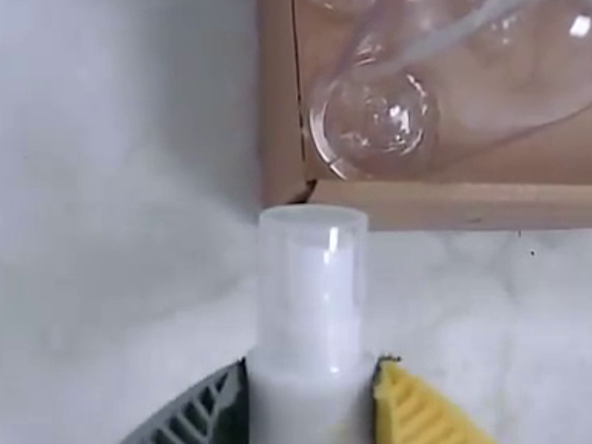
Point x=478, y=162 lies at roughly 0.222 m from the camera.
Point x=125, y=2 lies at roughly 0.212 m from the camera.
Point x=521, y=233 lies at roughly 0.220 m from the camera.
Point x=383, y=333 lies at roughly 0.205 m from the camera.
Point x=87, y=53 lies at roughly 0.206 m from the camera.
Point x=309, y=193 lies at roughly 0.153 m from the camera.
